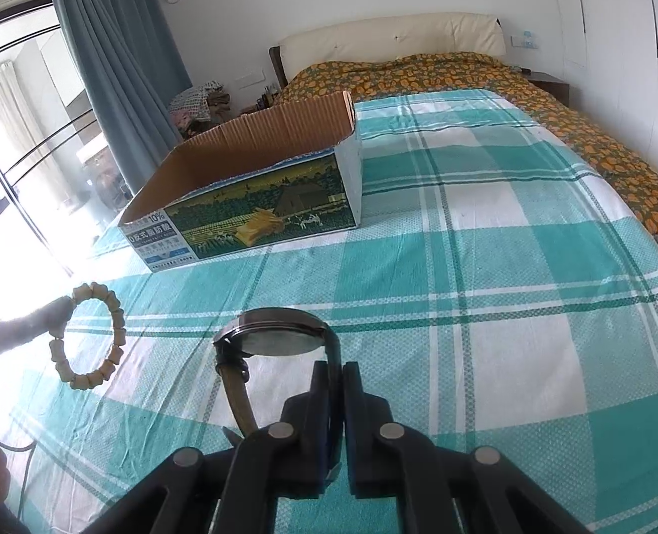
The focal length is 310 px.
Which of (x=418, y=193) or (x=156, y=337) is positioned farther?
(x=418, y=193)

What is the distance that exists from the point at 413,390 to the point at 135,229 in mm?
325

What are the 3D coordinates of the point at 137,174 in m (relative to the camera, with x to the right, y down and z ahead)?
(-1.170, -0.584, 1.565)

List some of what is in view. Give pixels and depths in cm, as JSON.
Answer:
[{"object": "cream headboard", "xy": [390, 39], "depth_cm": 167.5}, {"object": "teal checked sheet", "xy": [515, 252], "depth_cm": 21.9}]

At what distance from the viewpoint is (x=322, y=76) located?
5.769 feet

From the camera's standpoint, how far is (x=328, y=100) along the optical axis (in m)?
0.378

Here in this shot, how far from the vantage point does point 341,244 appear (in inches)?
11.15

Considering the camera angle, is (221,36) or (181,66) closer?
(221,36)

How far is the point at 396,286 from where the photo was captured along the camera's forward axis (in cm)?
23.0

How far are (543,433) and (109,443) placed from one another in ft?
1.076

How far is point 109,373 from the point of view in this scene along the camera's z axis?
164 mm

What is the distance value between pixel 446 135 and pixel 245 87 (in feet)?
7.807

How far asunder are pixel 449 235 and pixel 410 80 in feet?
5.964

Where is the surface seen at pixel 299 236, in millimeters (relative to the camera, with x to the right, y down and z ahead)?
(-29, -30, 304)

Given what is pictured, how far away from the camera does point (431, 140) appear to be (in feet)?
1.296

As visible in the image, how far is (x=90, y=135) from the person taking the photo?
1886 millimetres

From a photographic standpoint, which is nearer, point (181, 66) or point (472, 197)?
point (472, 197)

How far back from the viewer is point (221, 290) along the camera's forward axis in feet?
0.935
